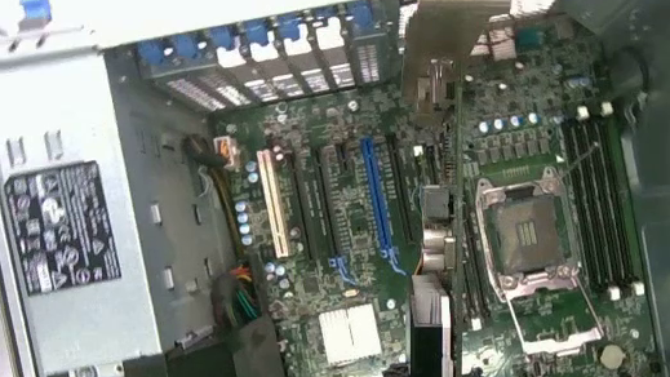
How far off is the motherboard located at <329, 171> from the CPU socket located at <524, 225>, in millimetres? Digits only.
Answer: 165
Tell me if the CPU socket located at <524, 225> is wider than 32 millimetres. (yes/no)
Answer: Yes.
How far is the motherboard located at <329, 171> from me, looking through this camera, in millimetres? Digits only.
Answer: 414
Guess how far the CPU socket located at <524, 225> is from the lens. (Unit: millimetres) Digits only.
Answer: 418
